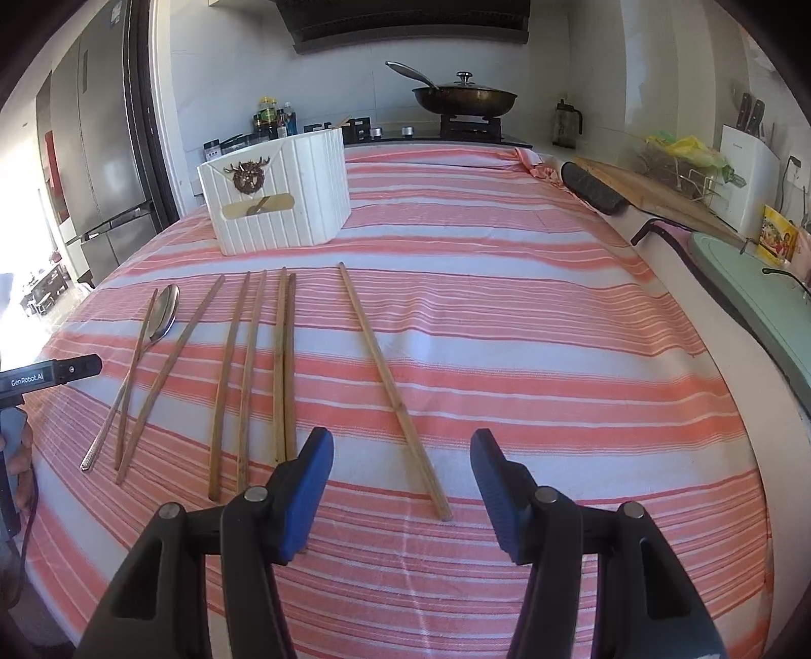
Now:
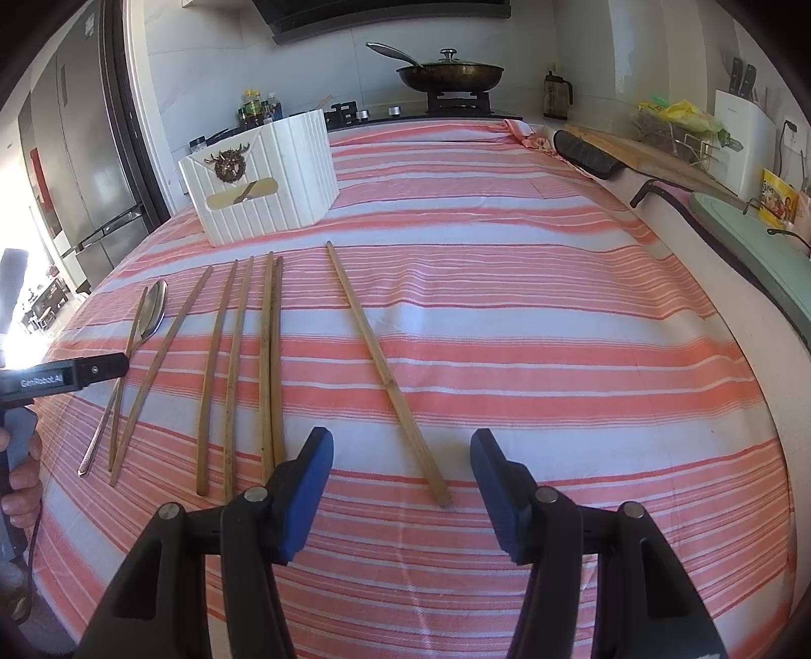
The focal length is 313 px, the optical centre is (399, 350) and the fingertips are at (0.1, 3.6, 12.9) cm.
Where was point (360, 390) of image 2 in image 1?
[370, 411]
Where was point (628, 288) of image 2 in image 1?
[623, 326]
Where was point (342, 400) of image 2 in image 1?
[352, 419]
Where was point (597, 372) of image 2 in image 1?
[588, 404]
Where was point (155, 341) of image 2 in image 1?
[165, 345]
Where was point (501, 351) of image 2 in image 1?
[500, 381]
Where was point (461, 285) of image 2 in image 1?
[466, 316]
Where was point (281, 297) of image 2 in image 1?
[294, 314]
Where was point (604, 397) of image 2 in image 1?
[594, 428]
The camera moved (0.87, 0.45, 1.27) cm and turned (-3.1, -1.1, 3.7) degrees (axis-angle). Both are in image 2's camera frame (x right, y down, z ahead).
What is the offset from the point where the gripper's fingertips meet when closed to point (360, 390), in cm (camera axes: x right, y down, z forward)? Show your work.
In image 1: (370, 411)
Lens distortion: small
With the camera's turn undone = (370, 411) rotated by (3.1, 1.1, -3.7) degrees = (380, 395)
Parallax in x = 380 - 360 = 20 px
Pixels from centre = 380 - 399 = -19 px
Depth = (focal length × move right - pixels from centre × move ahead) / parallax = (313 × 0.87 - (-19) × 1.27) / 20 = (272.31 - (-24.13)) / 20 = 296.44 / 20 = 14.8 cm
Right of the camera = (x - centre x) × depth / focal length = (360 - 399) × 14.8 / 313 = -1.8 cm
Down from the camera = (y - centre y) × depth / focal length = (390 - 350) × 14.8 / 313 = 1.9 cm
Offset = (right, down, depth) - fingertips = (-1.8, 1.9, 14.8) - (0.1, 3.6, 12.9) = (-1.9, -1.7, 1.9) cm
Is that point where the fingertips would close? no
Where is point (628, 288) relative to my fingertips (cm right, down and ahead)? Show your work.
In image 1: (623, 326)
Lens distortion: too large to triangulate
Depth by eye ≈ 18.3 cm
Right of the camera ≈ 17.0 cm
Down from the camera ≈ -4.6 cm
Offset = (right, down, depth) - fingertips = (17.0, -4.6, 18.3) - (0.1, 3.6, 12.9) = (16.9, -8.2, 5.4) cm
Is that point where the fingertips would close? no
